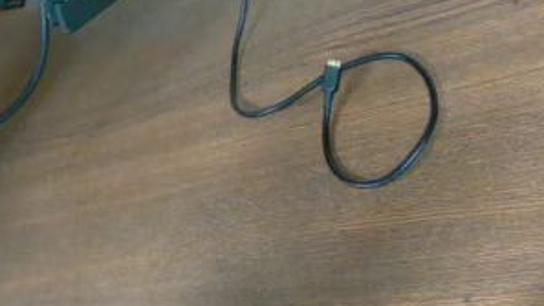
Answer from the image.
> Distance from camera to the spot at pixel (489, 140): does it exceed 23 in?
no
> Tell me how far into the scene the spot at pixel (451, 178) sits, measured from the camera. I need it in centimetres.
The camera is 42.9 cm from the spot at pixel (451, 178).
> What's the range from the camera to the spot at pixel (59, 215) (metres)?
0.723 m.
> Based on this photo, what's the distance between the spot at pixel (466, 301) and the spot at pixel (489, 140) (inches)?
I get 4.6 in.
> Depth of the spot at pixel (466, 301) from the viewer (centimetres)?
I'd estimate 38.6 cm.
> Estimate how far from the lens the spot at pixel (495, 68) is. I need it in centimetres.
Its depth is about 44.0 cm.
